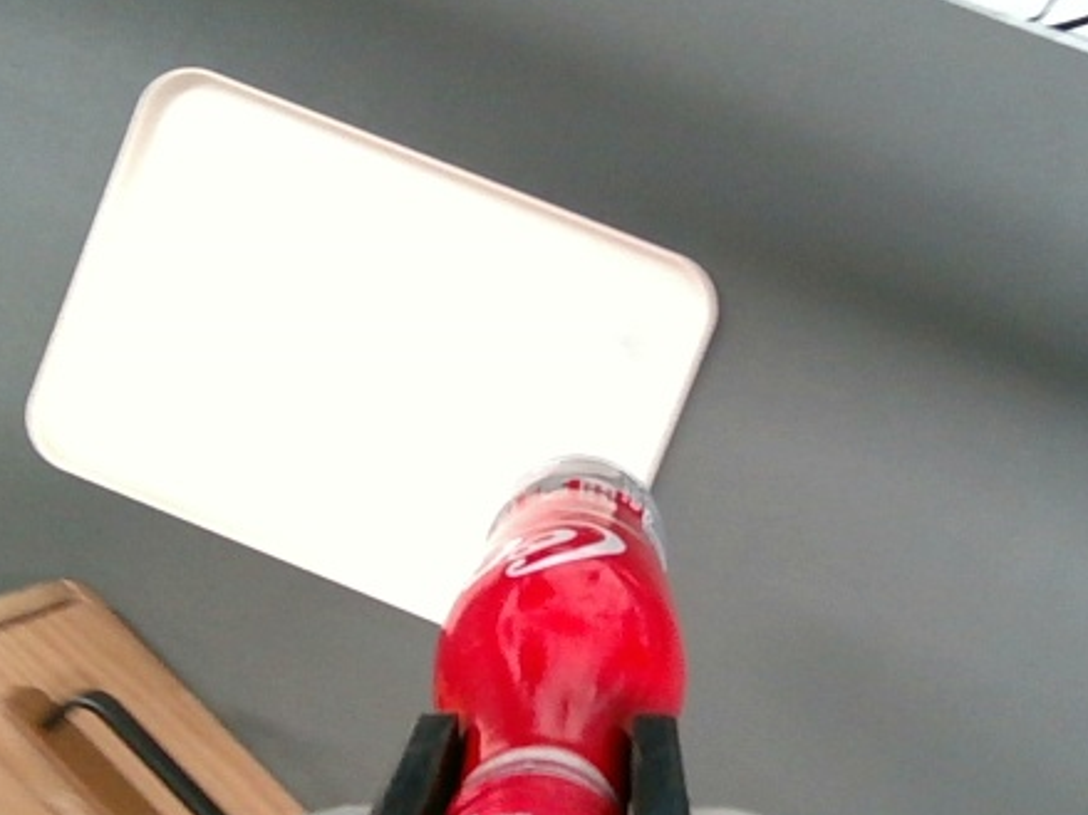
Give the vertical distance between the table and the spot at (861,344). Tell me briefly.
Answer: Relative to the table, the height of the spot at (861,344) is 0 millimeters.
